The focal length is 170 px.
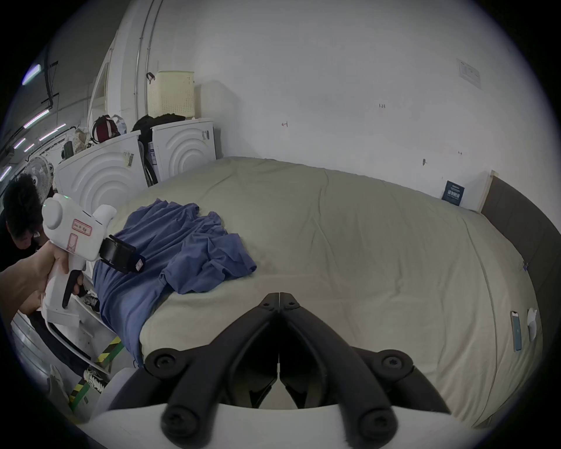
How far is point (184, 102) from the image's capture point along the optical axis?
39.22 inches

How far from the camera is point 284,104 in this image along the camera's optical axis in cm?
96.3

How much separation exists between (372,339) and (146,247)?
0.500 meters

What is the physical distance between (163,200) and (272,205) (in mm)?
456

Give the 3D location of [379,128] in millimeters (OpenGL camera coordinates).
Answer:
(608, 591, -794)

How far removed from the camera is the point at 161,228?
15.52 inches

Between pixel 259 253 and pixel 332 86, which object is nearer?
pixel 259 253

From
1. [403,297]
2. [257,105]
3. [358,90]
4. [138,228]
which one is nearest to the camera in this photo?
[403,297]

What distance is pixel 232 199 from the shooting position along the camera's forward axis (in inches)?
21.68

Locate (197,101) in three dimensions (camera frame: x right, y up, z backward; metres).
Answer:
(-0.806, 1.202, -1.192)

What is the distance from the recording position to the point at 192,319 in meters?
0.210

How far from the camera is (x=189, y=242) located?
1.035 ft

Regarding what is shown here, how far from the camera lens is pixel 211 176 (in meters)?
0.763

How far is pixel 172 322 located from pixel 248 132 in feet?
4.391

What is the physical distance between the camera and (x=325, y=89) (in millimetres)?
801

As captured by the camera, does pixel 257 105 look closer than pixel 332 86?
No

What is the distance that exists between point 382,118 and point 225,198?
3.289 ft

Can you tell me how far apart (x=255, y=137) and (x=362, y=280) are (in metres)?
1.256

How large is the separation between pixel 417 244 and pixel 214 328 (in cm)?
50.8

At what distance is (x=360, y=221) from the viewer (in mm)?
445

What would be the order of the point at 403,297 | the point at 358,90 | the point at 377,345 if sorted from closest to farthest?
the point at 377,345 < the point at 403,297 < the point at 358,90

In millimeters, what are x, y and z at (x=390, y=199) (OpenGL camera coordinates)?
(461, 105, -597)

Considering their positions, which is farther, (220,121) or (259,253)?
(220,121)
